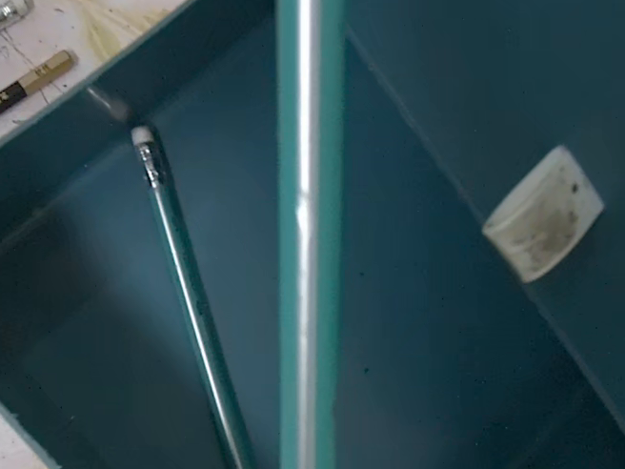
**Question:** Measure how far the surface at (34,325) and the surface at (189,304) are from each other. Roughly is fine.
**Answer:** 50 mm.

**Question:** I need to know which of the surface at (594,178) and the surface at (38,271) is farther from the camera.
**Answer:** The surface at (38,271).

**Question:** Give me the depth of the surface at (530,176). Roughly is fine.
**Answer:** 133 mm.

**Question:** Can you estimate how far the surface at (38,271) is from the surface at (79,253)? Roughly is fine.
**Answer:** 14 mm.

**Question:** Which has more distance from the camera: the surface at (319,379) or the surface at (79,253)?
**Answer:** The surface at (79,253).

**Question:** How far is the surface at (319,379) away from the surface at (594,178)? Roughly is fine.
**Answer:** 80 mm.

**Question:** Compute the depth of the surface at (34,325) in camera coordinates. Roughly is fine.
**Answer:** 204 mm.

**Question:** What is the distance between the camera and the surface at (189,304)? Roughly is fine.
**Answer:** 214 mm.

